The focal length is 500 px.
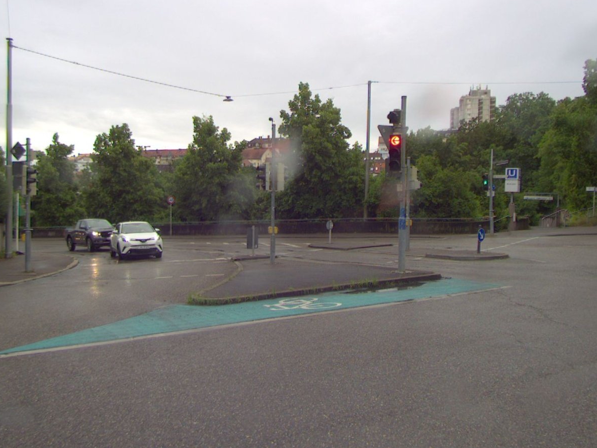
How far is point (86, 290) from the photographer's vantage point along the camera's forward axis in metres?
9.95

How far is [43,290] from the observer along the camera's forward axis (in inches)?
397

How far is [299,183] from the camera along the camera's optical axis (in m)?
36.8

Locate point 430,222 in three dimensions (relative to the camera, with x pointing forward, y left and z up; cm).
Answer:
(3016, -766, 11)

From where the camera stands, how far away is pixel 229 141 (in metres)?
40.0

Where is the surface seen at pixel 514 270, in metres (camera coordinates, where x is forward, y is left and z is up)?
(12.07, -4.94, -1.02)

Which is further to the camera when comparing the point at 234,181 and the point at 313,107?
the point at 234,181

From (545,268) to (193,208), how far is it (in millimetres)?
31163

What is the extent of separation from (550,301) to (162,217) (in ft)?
115

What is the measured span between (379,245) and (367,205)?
41.9 feet

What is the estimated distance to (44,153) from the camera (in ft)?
149

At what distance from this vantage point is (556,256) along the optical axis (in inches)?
593

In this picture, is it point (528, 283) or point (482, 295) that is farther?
point (528, 283)

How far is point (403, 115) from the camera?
38.4ft

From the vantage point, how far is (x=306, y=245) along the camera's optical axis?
70.6 feet

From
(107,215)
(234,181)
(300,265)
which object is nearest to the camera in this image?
(300,265)

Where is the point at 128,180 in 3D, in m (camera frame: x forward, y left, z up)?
(43.01, 15.32, 3.73)

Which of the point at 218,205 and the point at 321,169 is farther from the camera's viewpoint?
the point at 218,205

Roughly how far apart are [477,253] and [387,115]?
6.52m

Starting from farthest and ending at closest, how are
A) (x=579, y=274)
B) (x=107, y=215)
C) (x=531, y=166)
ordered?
(x=531, y=166)
(x=107, y=215)
(x=579, y=274)

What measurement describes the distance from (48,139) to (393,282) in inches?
1805

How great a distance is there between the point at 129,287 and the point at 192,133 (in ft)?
100

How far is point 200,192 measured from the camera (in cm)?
3973
